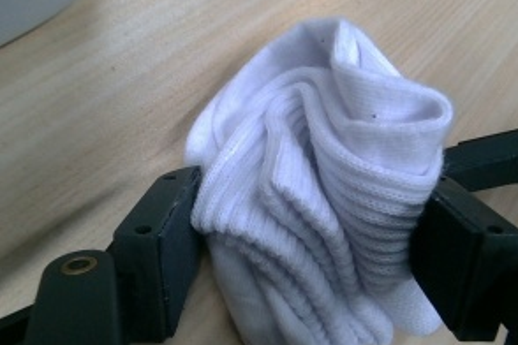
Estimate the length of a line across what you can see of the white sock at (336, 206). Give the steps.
Actual span ≈ 5.1 cm
Opposite edges: (197, 199), (422, 211)
Apparent span = √((422 - 197)² + (211 - 199)²) = 225 px
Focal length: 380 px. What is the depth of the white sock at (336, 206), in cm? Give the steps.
Depth = focal length · actual span / apparent span = 380 · 5.1 / 225 = 8.6 cm
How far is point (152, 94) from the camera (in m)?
0.109
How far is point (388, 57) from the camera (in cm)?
15.9
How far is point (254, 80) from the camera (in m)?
0.098
